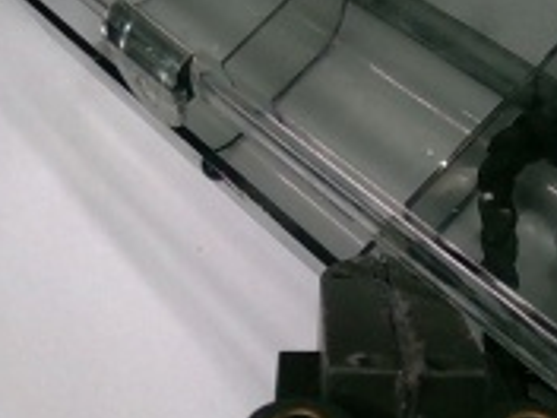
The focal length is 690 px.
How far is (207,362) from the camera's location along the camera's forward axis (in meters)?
0.164

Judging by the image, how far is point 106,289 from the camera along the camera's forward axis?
0.181 meters

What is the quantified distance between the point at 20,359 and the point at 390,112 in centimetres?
11.5

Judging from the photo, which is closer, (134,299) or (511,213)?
(511,213)

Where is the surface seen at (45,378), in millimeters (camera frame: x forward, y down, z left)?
(175, 43, 59)

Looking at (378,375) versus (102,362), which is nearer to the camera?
(378,375)

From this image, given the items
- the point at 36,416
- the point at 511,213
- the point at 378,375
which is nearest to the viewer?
the point at 378,375

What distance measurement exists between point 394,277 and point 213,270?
82mm

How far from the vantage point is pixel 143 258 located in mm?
182

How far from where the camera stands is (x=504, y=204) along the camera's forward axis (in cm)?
14.4

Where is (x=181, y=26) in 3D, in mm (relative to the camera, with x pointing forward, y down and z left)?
(210, -53, 28)

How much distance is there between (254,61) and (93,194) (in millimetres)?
60

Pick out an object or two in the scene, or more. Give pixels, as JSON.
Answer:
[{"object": "small clasp", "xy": [147, 49]}]

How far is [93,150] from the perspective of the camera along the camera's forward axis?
20.2cm

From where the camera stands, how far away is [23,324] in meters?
0.184

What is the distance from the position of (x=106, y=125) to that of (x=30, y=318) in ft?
0.195

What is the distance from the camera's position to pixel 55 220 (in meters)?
0.195

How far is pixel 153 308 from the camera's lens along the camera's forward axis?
0.573 ft
